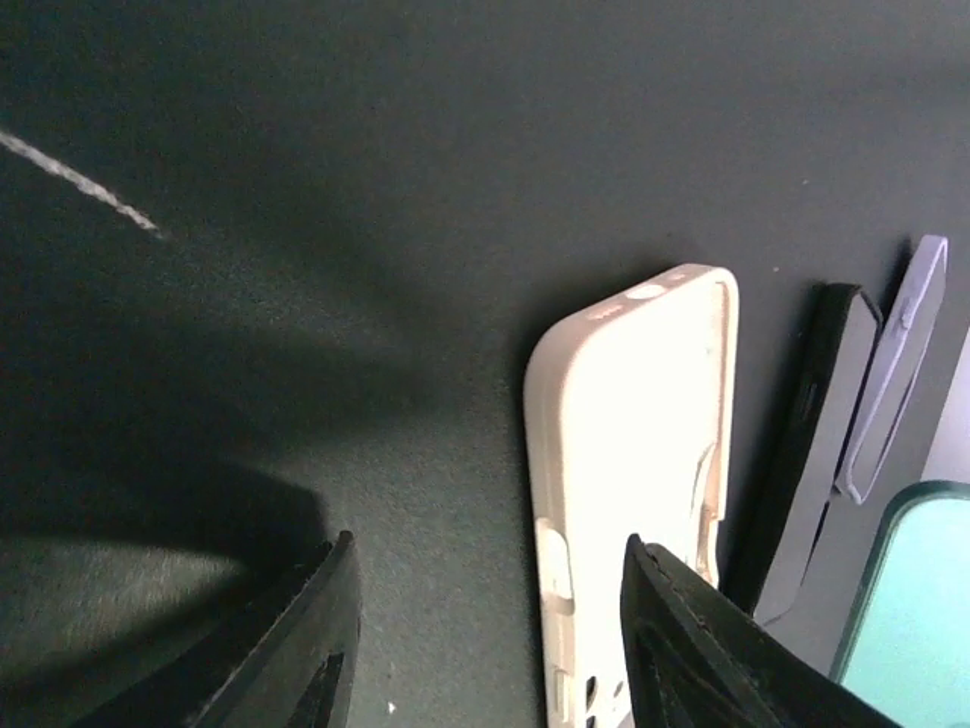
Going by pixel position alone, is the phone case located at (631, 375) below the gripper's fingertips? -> no
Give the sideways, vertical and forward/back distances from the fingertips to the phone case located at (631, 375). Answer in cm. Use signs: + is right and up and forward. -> +3.1, +1.2, +4.9
